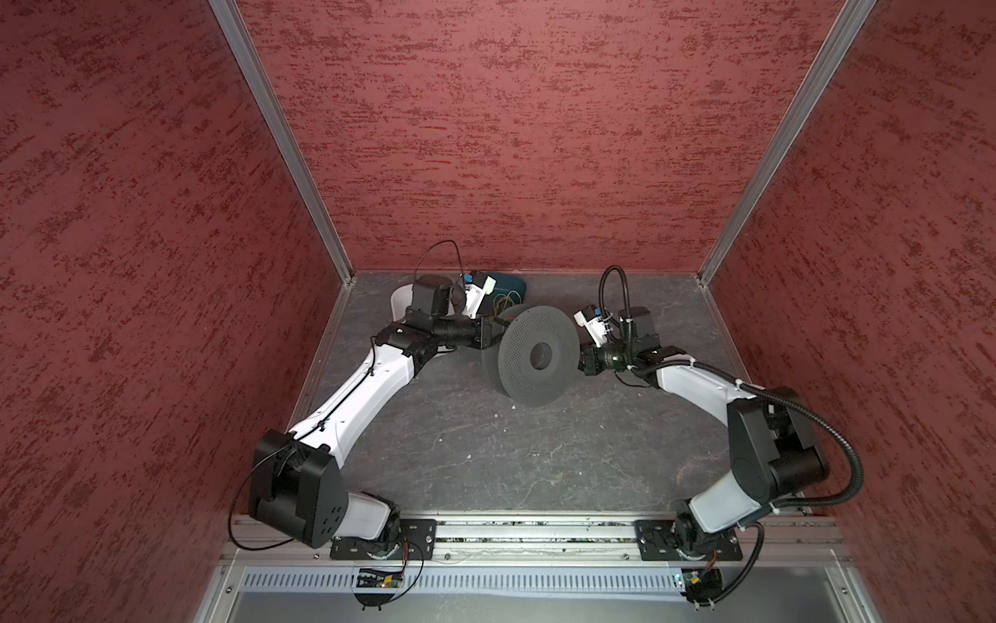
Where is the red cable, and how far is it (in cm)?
(646, 428), 91.6 cm
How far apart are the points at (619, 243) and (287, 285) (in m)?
0.94
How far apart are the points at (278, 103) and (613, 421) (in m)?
1.09
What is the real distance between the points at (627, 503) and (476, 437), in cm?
36.4
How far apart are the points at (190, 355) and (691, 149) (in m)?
1.15
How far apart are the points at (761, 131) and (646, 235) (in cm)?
36.9
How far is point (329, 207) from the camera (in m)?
1.09
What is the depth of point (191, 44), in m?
0.66
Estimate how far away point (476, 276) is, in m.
0.72
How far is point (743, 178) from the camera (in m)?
1.00
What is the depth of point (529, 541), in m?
0.77
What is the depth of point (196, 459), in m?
0.68
